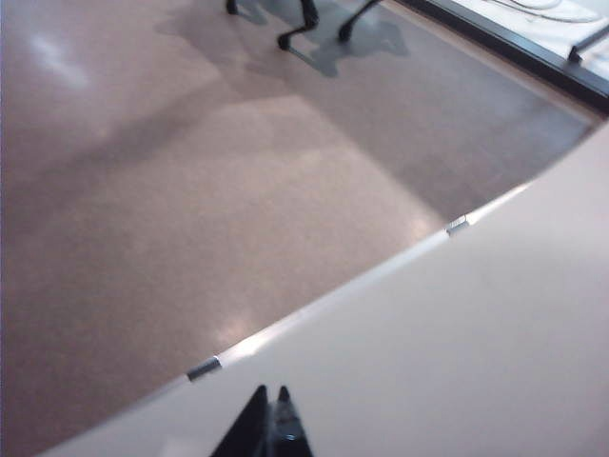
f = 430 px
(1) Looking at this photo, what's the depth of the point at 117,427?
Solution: 0.213 meters
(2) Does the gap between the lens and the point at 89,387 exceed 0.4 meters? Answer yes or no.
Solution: Yes
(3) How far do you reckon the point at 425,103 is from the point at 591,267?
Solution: 1.274 meters
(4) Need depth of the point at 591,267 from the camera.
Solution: 0.262 meters
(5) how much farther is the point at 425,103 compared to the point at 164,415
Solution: 1.223 meters
